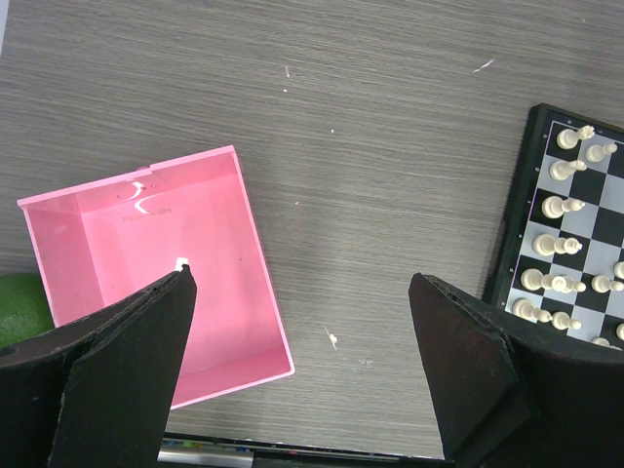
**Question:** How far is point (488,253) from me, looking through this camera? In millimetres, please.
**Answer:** 358

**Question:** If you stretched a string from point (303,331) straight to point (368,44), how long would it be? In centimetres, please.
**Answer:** 26.9

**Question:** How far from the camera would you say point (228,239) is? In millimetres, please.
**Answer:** 338

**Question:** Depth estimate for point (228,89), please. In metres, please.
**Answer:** 0.340

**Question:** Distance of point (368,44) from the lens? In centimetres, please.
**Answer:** 35.1

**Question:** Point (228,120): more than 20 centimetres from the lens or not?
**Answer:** yes

